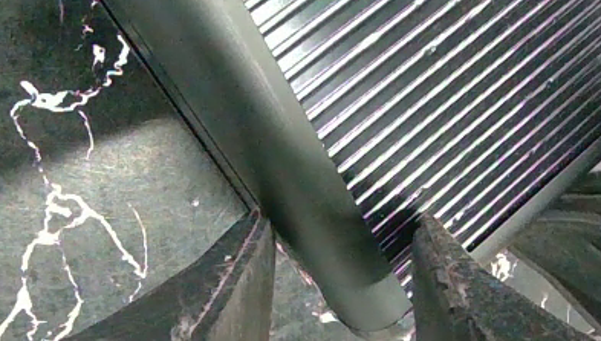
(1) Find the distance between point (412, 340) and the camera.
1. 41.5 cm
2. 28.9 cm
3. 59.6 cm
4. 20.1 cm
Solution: 2. 28.9 cm
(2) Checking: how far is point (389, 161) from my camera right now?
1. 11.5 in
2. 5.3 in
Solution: 2. 5.3 in
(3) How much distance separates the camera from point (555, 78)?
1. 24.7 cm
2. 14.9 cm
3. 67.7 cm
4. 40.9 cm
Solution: 2. 14.9 cm
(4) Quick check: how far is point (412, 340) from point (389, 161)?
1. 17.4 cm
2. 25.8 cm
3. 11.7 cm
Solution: 1. 17.4 cm
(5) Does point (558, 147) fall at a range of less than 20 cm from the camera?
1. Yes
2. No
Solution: 1. Yes
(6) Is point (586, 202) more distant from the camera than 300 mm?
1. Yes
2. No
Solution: 2. No
